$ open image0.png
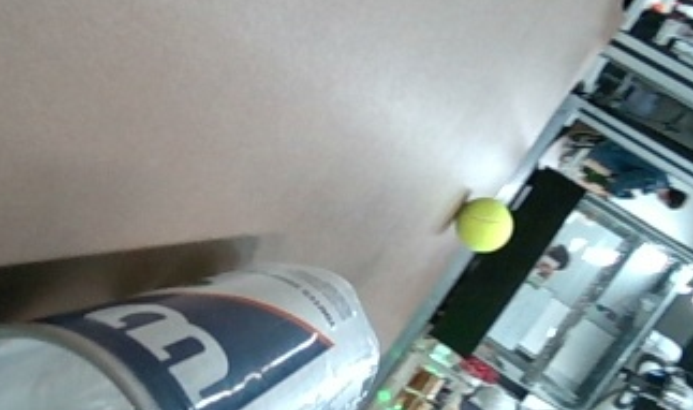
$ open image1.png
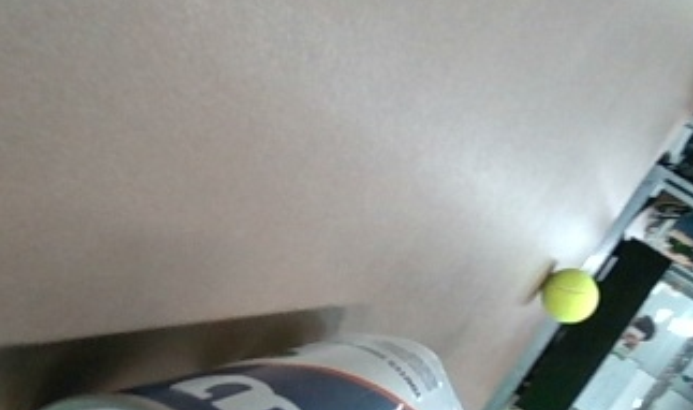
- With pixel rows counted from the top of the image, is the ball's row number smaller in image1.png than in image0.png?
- no
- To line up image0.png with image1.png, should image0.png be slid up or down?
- down
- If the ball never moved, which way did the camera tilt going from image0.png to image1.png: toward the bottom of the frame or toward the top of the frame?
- toward the top of the frame
